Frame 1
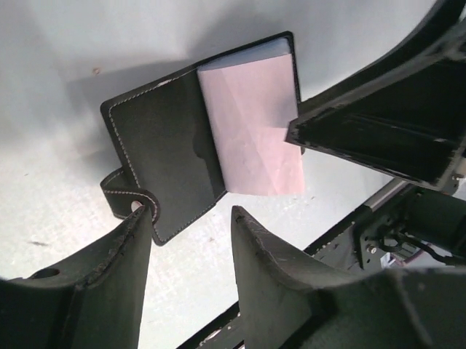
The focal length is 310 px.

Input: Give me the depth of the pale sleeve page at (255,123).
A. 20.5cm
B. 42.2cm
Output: A.
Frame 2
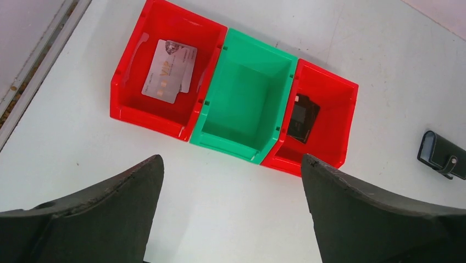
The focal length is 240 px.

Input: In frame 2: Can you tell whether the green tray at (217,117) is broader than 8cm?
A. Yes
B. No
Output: A.
